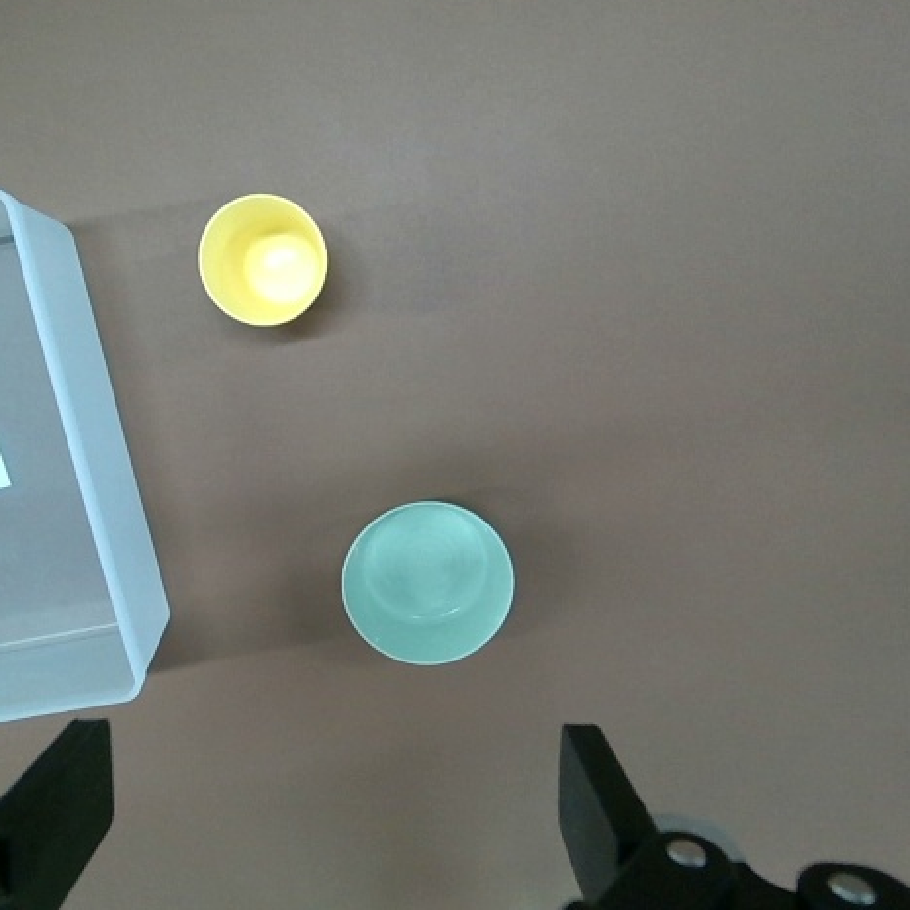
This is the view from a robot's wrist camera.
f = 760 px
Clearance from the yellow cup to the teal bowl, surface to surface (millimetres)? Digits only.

157

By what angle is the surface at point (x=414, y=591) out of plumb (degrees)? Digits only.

89

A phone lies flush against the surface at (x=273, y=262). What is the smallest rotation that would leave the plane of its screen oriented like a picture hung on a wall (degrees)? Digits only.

85

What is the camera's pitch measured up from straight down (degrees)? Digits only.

12

